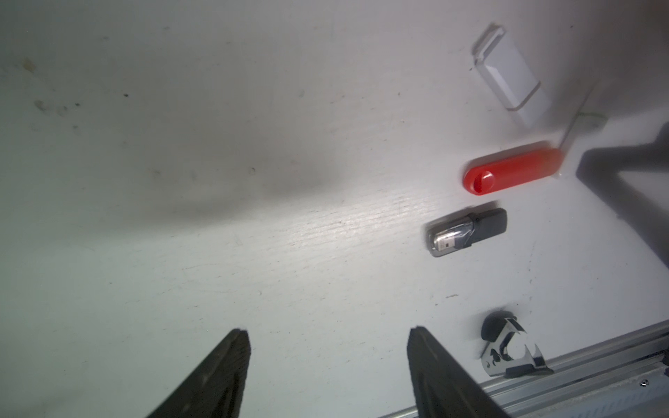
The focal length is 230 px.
**Question:** What's the left-right separation from the fingertips to the black staple remover at (510, 347) (centimeters)?
**Answer:** To be in line with the black staple remover at (510, 347), the fingertips should slide 14.5 cm right.

**Question:** To center the red drive at (513, 168) on the gripper's axis, what sideways and vertical motion is required (centimeters)?
**Answer:** The in-plane displacement between the gripper axis and the red drive at (513, 168) amounts to 11.2 cm right and 4.3 cm up.

**Question:** How much reach is still needed along the approach axis to get level with the black staple remover at (510, 347) (centimeters)?
**Answer:** The forward distance from the fingertips along the gripper's axis to the black staple remover at (510, 347) is 5.8 cm.

**Question:** How far forward of the tool tip is the red drive at (513, 168), along the tool axis (centimeters)?
**Answer:** Looking down the gripper's axis, the fingertips are behind the red drive at (513, 168) by 7.7 cm.

